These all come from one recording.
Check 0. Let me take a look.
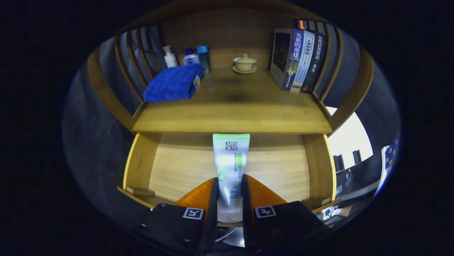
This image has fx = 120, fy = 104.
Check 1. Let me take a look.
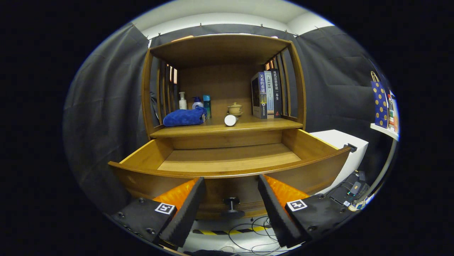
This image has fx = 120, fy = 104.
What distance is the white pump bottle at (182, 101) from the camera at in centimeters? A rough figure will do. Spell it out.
sixty centimetres
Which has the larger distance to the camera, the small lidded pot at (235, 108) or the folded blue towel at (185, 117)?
the small lidded pot
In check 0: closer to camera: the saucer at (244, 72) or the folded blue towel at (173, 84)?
the folded blue towel
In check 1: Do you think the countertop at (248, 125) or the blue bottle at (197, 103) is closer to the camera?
the countertop
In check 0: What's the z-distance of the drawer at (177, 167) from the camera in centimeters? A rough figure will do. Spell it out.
thirty-one centimetres
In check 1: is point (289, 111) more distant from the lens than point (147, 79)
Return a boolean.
true
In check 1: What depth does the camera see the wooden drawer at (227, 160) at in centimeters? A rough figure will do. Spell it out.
thirty-nine centimetres
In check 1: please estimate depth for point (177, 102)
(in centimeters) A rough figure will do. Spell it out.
fifty-nine centimetres
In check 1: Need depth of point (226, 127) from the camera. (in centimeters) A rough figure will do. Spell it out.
thirty-seven centimetres
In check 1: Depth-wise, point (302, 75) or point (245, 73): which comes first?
point (302, 75)
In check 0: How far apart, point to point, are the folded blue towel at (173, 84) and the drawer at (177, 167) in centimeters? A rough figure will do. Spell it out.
twenty-seven centimetres
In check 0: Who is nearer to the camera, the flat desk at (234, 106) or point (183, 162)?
the flat desk at (234, 106)
